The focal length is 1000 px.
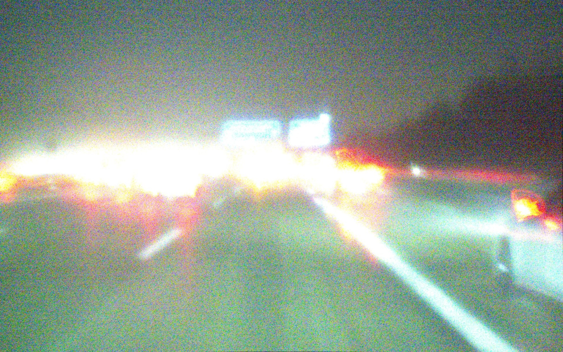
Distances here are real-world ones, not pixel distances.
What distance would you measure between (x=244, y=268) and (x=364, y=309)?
4345 mm

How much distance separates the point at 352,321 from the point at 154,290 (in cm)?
302

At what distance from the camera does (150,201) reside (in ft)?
107

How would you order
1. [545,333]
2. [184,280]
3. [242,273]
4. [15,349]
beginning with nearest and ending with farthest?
[15,349]
[545,333]
[184,280]
[242,273]

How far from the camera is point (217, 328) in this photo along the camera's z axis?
29.3ft

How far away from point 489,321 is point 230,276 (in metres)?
4.53

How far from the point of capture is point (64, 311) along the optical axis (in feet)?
32.8

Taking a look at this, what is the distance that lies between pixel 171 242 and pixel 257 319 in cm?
906

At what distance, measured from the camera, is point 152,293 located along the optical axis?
447 inches

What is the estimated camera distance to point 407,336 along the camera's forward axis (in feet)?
28.3

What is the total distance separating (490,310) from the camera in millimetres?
9948

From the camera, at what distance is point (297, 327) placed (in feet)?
29.7

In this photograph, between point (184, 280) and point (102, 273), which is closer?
point (184, 280)

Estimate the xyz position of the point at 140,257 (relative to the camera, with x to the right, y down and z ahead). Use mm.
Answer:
(-2153, 1304, 15494)

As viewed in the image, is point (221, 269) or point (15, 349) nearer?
point (15, 349)

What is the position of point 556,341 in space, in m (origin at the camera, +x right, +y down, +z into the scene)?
(2.37, 1.44, 8.60)

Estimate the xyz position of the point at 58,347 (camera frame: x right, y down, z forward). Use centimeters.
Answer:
(-178, 141, 811)

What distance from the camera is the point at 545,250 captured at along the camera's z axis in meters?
9.43

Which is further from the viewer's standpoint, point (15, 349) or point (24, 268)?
point (24, 268)

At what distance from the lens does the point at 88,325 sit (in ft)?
30.0

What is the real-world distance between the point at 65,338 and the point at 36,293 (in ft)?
9.98

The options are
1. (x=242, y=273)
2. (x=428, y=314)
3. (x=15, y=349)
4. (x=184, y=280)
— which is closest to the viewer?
(x=15, y=349)

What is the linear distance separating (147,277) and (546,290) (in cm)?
532
